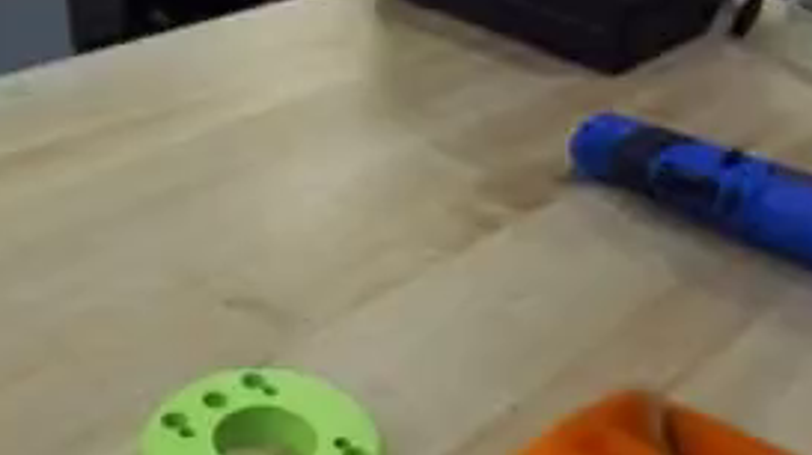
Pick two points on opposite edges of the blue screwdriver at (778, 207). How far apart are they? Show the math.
Real size ≈ 4.2 cm
Edges: (765, 248), (791, 171)
Apparent size = √((791 − 765)² + (248 − 171)²) = 81 px
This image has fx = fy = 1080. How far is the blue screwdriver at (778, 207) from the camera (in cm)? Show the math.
Distance from the camera = focal length × real size / apparent size = 1080 × 4.2 / 81 = 56.0 cm
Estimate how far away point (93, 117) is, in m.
0.643
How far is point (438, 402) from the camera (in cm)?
46.2
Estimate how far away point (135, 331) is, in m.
0.479
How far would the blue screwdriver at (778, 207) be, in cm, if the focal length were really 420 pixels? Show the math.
Distance from the camera = focal length × real size / apparent size = 420 × 4.2 / 81 = 21.8 cm
